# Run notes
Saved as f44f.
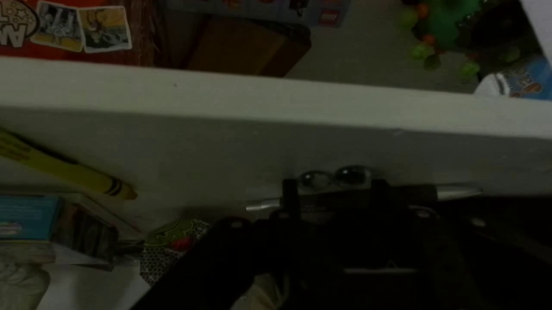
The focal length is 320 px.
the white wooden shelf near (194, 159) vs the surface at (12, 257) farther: the surface at (12, 257)
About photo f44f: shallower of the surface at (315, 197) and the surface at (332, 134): the surface at (332, 134)
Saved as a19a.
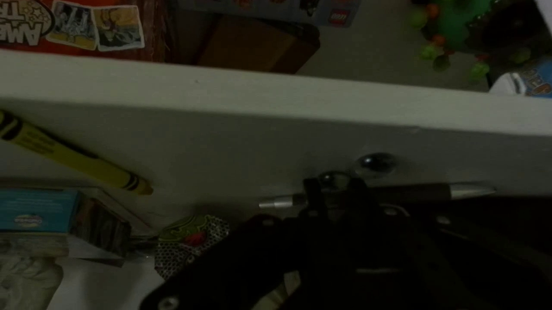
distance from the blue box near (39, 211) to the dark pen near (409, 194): 0.196 m
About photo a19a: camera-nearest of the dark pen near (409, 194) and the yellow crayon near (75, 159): the yellow crayon
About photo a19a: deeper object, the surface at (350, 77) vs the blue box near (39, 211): the surface at (350, 77)
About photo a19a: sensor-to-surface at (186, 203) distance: 0.212 m
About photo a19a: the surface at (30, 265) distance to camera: 0.253 m
